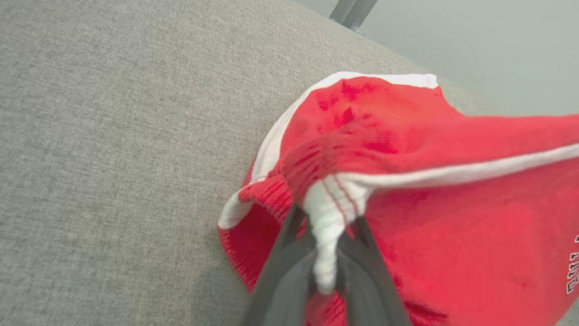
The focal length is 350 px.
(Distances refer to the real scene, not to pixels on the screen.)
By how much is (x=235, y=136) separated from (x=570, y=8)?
0.828 m

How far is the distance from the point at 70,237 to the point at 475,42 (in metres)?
0.796

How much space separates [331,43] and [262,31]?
3.04 inches

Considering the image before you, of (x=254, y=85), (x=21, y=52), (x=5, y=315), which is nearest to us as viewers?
(x=5, y=315)

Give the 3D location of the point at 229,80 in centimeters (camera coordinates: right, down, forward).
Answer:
(-3.6, -5.0, 21.8)

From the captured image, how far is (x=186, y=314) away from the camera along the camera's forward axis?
13.4 cm

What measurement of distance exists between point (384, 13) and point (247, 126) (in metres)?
0.546

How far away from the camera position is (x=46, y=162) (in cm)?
13.6

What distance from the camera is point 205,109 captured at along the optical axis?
0.636ft

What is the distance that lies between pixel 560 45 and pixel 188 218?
914mm

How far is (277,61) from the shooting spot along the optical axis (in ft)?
0.852

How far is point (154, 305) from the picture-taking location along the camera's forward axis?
0.425 ft

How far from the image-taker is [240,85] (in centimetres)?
22.1

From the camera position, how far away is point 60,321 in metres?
0.114

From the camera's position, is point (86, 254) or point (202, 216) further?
point (202, 216)

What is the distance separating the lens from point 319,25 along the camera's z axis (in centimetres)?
33.8

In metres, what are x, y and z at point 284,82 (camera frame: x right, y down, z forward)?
(-0.003, -0.057, 0.250)

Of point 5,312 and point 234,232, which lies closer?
point 5,312

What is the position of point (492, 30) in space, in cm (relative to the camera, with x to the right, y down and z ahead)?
(41.7, -27.4, 68.8)

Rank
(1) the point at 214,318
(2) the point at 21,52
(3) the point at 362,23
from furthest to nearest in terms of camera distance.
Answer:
(3) the point at 362,23 → (2) the point at 21,52 → (1) the point at 214,318

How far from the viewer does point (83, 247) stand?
127 mm

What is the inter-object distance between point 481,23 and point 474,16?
27 millimetres
